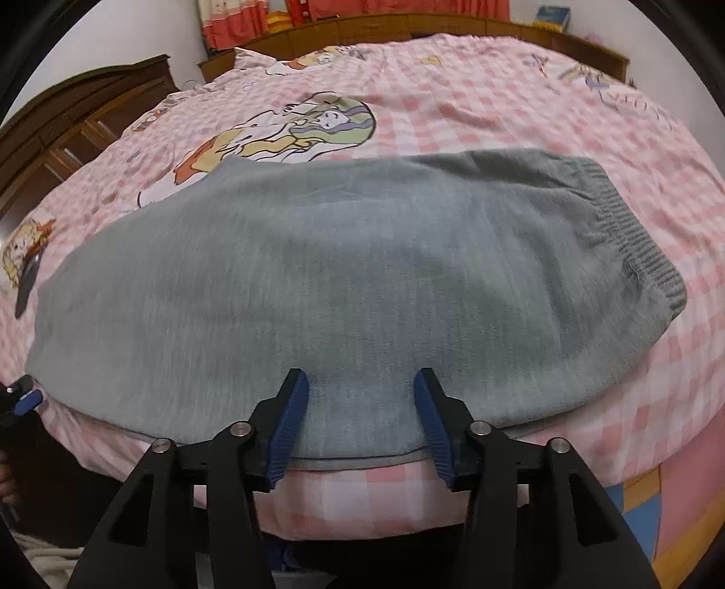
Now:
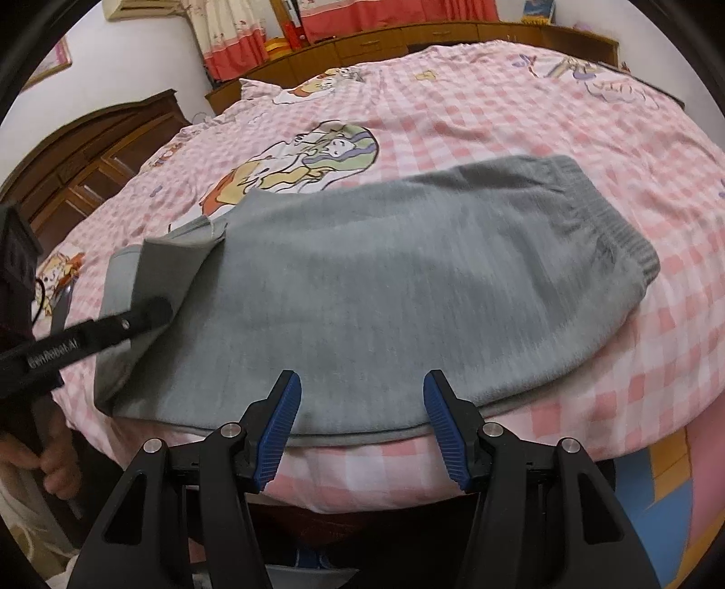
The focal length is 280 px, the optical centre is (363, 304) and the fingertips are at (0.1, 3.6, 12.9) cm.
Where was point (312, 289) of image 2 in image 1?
[289, 281]
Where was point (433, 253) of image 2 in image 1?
[439, 251]
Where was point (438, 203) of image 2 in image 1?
[445, 190]
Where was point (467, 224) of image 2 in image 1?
[478, 219]
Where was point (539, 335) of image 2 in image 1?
[551, 361]
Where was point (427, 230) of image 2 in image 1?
[431, 220]
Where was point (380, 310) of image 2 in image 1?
[372, 317]
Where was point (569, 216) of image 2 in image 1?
[595, 227]
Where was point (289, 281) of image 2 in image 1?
[261, 268]
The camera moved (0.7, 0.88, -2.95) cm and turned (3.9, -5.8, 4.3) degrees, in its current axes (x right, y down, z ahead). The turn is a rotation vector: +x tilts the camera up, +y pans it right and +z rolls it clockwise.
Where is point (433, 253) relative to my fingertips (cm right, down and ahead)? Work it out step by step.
In image 1: (439, 251)
Lens distortion: small
Corrected for the turn = (439, 251) rotated by (-3.9, 5.8, -4.3) degrees = (466, 262)
Shift in x = 466 - 433 = 33 px
Pixels from centre = 466 - 363 = 103 px
Depth = (focal length · move right - pixels from centre · move ahead) / shift = (280 · 0.7 - 103 · (-2.95)) / 33 = (196 - (-303.85)) / 33 = 499.85 / 33 = 15.1 cm
Right of the camera ≈ 4.0 cm
Down from the camera ≈ -2.9 cm
From the fingertips = (right, down, depth) - fingertips = (4.0, -2.9, 15.1) - (0.1, 3.6, 12.9) = (3.9, -6.5, 2.2) cm
Is that point where the fingertips would close? no
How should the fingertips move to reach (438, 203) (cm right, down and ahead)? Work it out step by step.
In image 1: (445, 190)
Lens distortion: small
Corrected for the turn = (445, 190) rotated by (-3.9, 5.8, -4.3) degrees = (466, 201)
Shift in x = 466 - 438 = 28 px
Pixels from centre = 466 - 363 = 103 px
Depth = (focal length · move right - pixels from centre · move ahead) / shift = (280 · 0.7 - 103 · (-2.95)) / 28 = (196 - (-303.85)) / 28 = 499.85 / 28 = 17.9 cm
Right of the camera ≈ 5.2 cm
Down from the camera ≈ -7.0 cm
From the fingertips = (right, down, depth) - fingertips = (5.2, -7.0, 17.9) - (0.1, 3.6, 12.9) = (5.1, -10.6, 5.0) cm
Is that point where the fingertips would close? no
